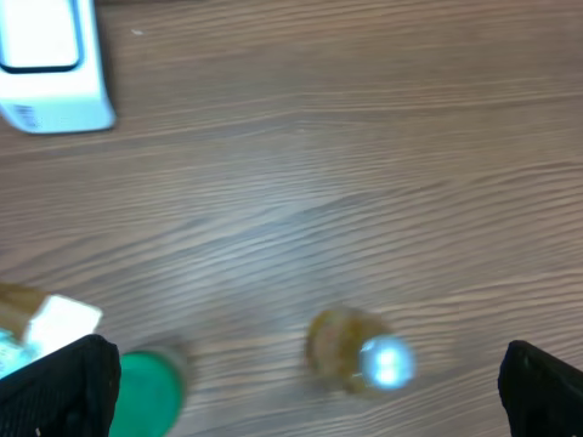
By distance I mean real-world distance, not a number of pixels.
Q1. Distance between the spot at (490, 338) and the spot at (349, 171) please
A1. Approximately 0.228 metres.

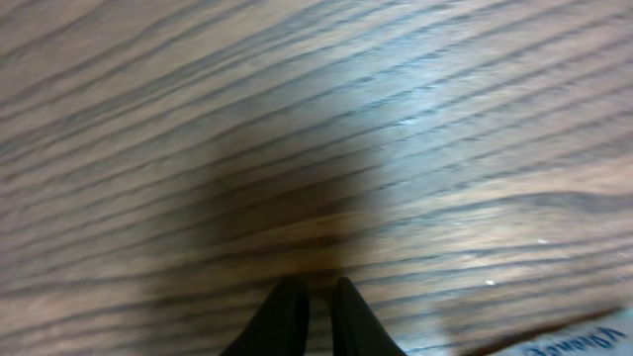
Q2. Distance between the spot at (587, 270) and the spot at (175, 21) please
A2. Approximately 0.143 metres.

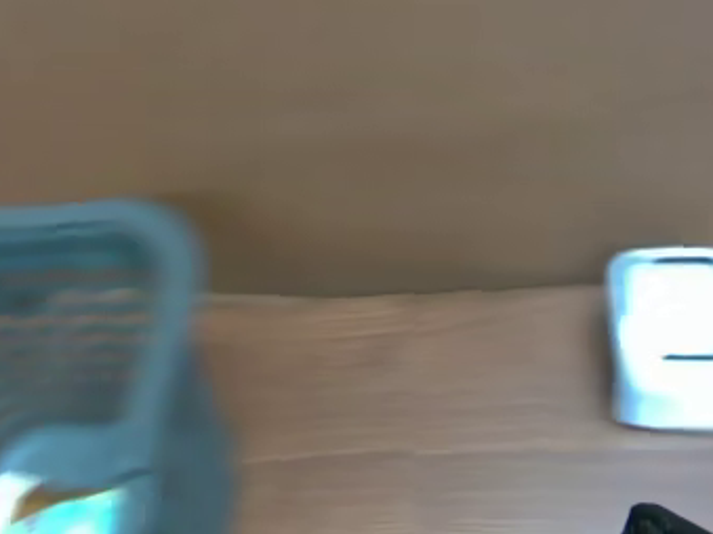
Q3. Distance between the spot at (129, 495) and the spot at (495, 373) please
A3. Approximately 0.397 metres.

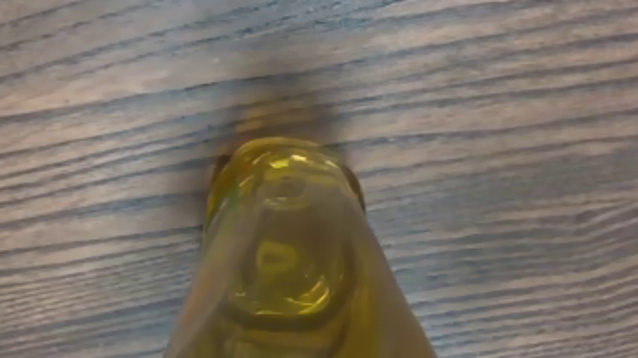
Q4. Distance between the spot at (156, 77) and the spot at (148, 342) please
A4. Approximately 0.084 metres.

